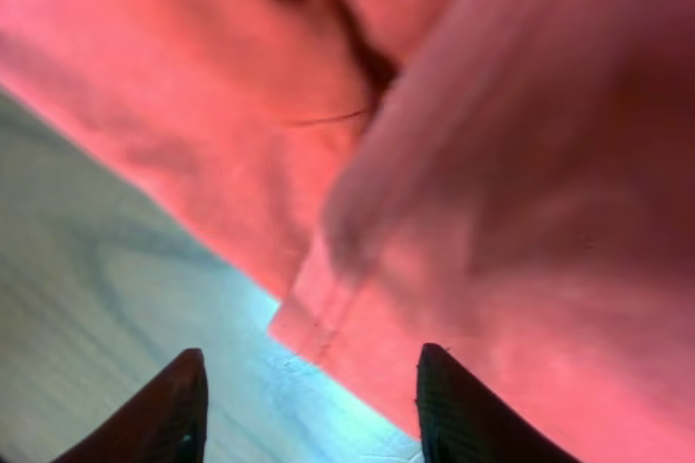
[INFO] remaining fingertip advance to the cloth at (540, 232): 0.040 m.
[INFO] the cloth at (540, 232) L/R of the jaws: Right.
[INFO] vertical gripper jog to the cloth at (540, 232) in wrist frame: 0.014 m up.
